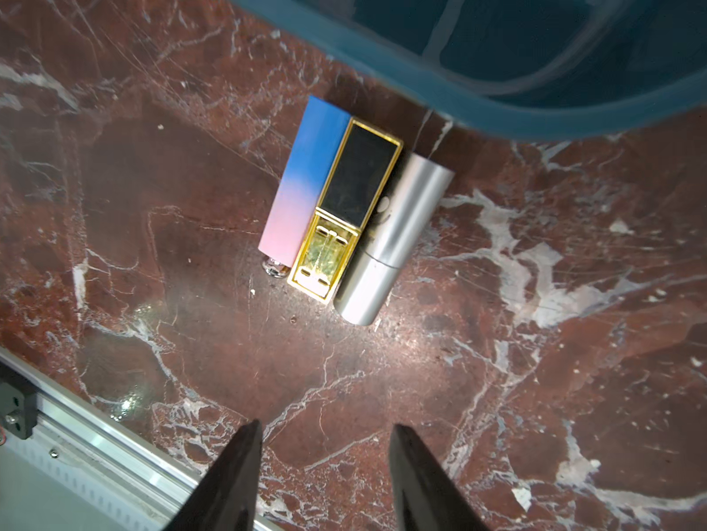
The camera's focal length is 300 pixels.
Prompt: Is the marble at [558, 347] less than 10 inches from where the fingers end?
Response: Yes.

